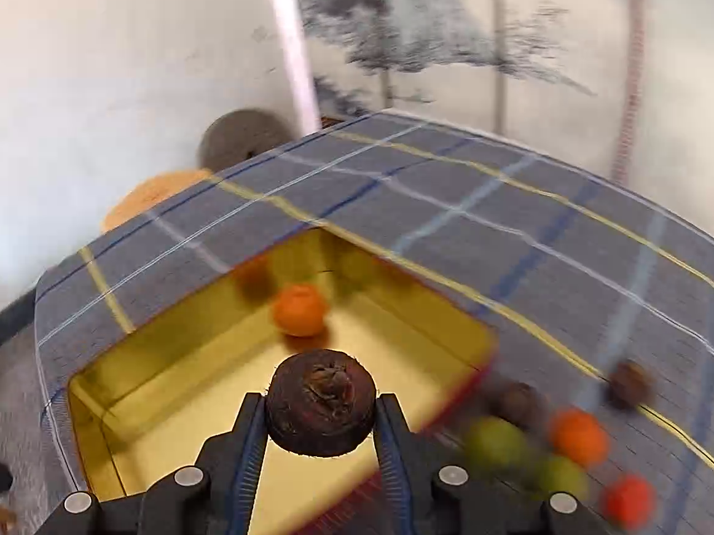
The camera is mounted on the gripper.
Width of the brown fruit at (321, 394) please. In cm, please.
3.2
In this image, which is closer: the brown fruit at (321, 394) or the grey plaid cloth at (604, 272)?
brown fruit
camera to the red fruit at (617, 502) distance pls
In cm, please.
13.7
